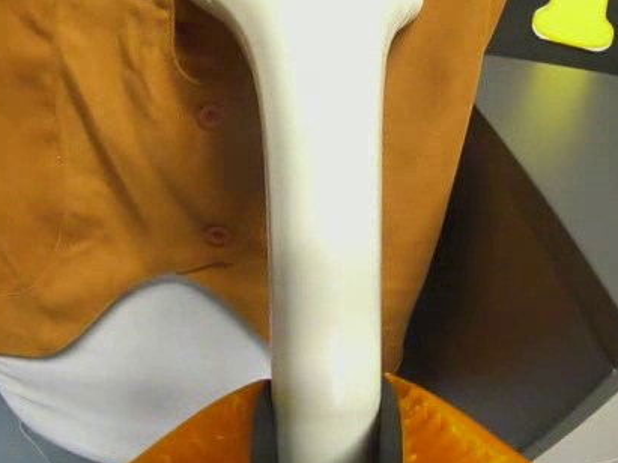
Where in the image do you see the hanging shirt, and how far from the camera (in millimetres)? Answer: [35, 35], 214 mm
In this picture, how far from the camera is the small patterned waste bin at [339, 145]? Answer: I'd need a view that shows the small patterned waste bin, and this one doesn't.
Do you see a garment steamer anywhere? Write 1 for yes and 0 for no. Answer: 1
